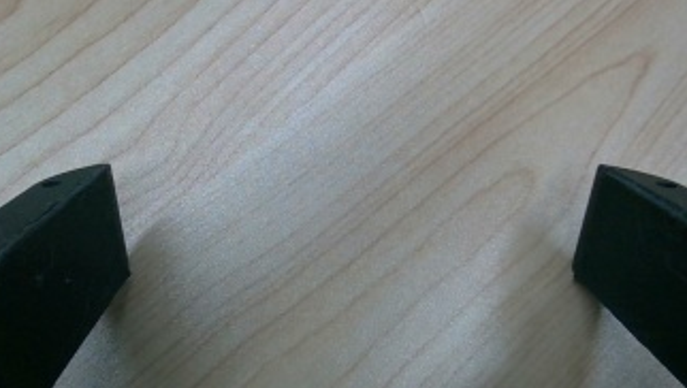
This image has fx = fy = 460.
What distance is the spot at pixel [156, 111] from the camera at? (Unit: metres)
0.107 m
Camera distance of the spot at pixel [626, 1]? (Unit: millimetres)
127 mm
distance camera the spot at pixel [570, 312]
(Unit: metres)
0.095 m
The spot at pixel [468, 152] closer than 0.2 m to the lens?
yes
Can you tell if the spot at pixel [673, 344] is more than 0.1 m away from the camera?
no
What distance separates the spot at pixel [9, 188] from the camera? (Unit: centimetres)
9.8 cm
